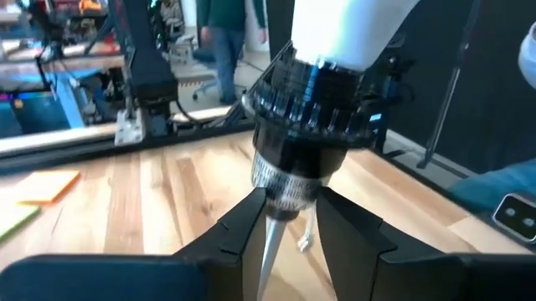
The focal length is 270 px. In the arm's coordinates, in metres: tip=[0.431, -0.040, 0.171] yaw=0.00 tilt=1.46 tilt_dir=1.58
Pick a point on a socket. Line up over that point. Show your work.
Socket: pixel (306, 94)
Going straight down, the gripper lands at: (294, 200)
Gap right in the picture ~ 0.004 m
Gap up in the picture ~ 0.001 m
Picture right, in the arm's axes = (cos(yaw), sin(yaw)) = (cos(0.00), sin(0.00)) = (1.000, 0.000)
Picture up, in the arm's axes = (-sin(yaw), cos(yaw)) = (0.000, 1.000)
Move = gap right * picture right + gap up * picture up = 0.004 * (1.000, 0.000) + 0.001 * (0.000, 1.000) = (0.004, 0.001) m
Target = tip + move = (0.431, -0.040) + (0.004, 0.001) = (0.435, -0.039) m
Distance to move = sqrt(0.004**2 + 0.001**2) = 0.004 m
Lined up to begin with (within 0.02 m)? 0.004 < 0.02, so yes
